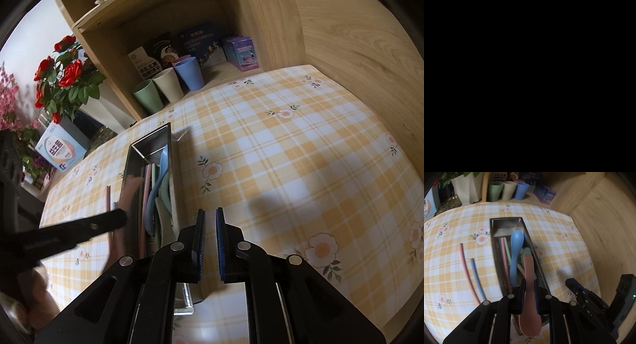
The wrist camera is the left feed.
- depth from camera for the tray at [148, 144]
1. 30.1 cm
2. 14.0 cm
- 1
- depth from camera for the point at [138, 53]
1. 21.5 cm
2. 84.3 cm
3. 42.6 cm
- 3
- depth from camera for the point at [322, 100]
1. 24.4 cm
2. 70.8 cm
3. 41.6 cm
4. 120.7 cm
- 1
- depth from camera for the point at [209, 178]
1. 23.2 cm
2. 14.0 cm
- 1
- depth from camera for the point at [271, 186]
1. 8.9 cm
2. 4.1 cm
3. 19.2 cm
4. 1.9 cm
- 3
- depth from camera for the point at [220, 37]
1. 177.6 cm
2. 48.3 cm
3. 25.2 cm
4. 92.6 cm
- 2
